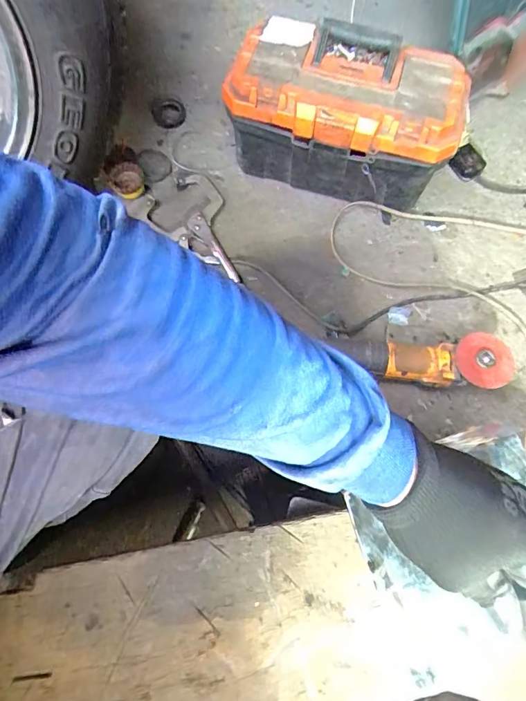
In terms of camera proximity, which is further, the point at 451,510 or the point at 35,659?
the point at 35,659

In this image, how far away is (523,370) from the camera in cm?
72.6

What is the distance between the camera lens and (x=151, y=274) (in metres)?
0.199

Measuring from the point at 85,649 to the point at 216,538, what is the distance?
132mm

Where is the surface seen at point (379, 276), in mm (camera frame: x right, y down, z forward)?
(217, -138, 787)

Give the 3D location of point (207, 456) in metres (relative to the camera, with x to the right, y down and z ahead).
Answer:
(-0.085, 0.162, 0.647)

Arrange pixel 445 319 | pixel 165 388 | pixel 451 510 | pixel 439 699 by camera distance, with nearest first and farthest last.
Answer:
1. pixel 165 388
2. pixel 451 510
3. pixel 439 699
4. pixel 445 319

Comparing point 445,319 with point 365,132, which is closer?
point 365,132

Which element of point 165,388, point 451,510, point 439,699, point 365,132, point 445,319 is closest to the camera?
point 165,388

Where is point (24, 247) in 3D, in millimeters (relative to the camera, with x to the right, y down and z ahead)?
(-100, -43, 177)

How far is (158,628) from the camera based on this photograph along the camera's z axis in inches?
13.71

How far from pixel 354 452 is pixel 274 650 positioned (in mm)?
214

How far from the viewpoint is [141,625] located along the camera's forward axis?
34.9 cm

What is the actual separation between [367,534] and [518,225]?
0.756m

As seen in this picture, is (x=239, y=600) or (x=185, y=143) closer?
(x=239, y=600)

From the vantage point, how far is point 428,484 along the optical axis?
0.266 meters

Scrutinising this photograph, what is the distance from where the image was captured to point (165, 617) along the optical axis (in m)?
0.351

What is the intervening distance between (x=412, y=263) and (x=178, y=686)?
2.367 feet

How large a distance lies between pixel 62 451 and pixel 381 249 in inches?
26.91

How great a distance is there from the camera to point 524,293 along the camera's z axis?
0.783 metres

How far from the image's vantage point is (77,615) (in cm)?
35.1

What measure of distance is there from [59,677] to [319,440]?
0.977 ft

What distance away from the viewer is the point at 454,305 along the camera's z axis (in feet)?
2.516
